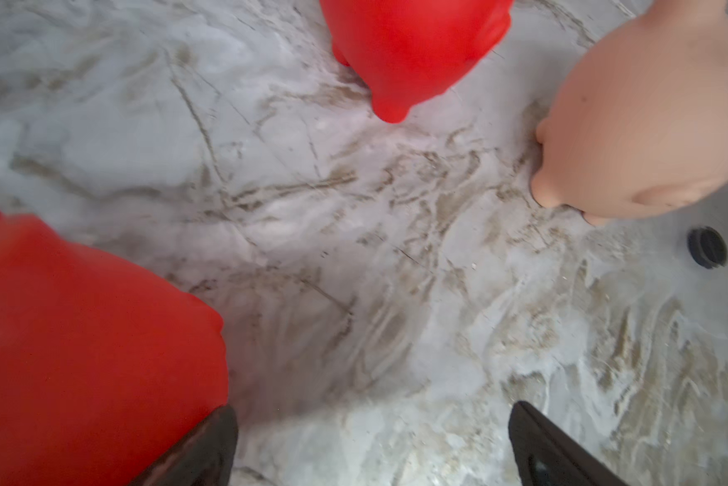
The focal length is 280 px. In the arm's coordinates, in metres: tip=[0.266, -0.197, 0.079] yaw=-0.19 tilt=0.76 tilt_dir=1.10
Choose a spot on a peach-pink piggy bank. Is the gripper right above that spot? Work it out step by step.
Peach-pink piggy bank: pixel (654, 125)
Spot straight below the gripper: (343, 385)
Error right in the picture ≈ 0.146 m
Error up in the picture ≈ 0.125 m
Picture right, in the arm's axes = (cos(yaw), sin(yaw)) = (cos(-0.19), sin(-0.19)) = (0.982, -0.189)
Picture up, in the arm's axes = (-sin(yaw), cos(yaw)) = (0.189, 0.982)
Move = error right * picture right + error up * picture up = 0.146 * (0.982, -0.189) + 0.125 * (0.189, 0.982) = (0.167, 0.095) m
New position = tip + move = (0.266, -0.197) + (0.167, 0.095) = (0.433, -0.102) m
Length of the move = sqrt(0.167^2 + 0.095^2) = 0.192 m
Lined up (within 0.02 m)? 0.192 >= 0.02, so no
